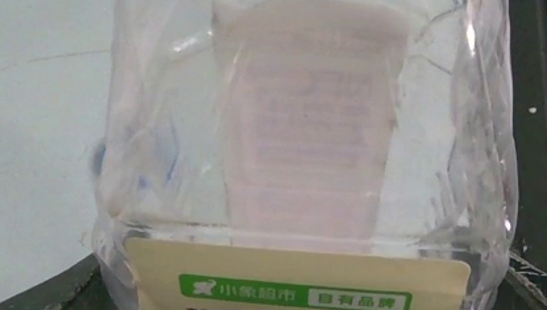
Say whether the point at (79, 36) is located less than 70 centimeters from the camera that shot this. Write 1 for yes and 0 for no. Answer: 1
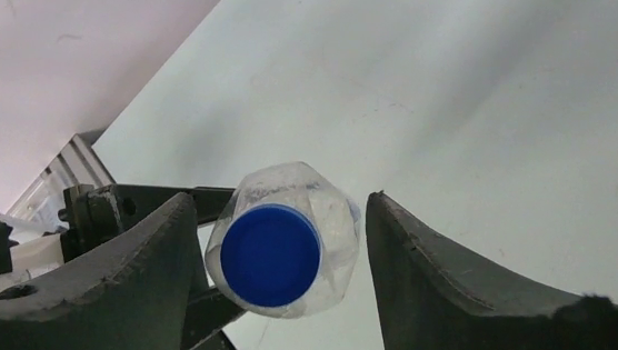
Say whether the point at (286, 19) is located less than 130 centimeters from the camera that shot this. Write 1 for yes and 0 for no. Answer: 1
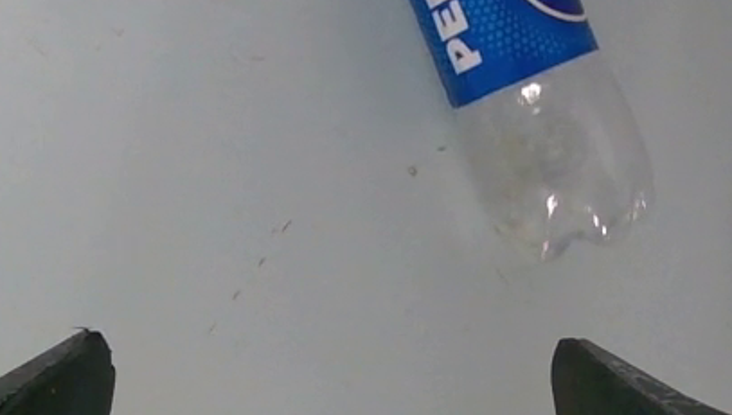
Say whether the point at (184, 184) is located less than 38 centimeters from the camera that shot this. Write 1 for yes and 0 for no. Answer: 1
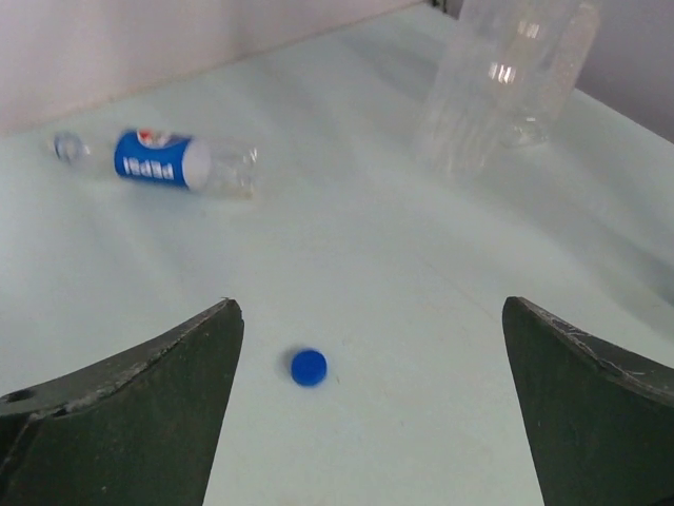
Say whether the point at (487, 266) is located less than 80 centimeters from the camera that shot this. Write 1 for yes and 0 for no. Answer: 1
